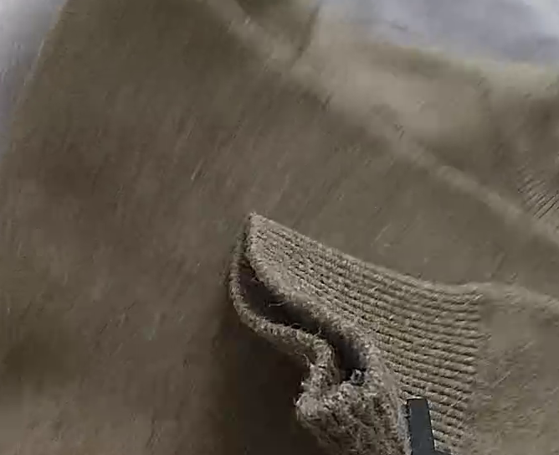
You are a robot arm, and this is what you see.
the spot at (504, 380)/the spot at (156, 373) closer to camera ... The spot at (156, 373).
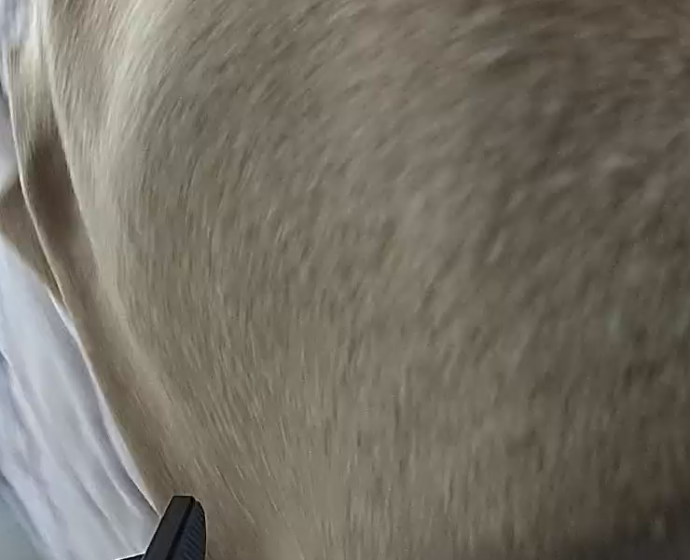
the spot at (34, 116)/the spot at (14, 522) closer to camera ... The spot at (34, 116).
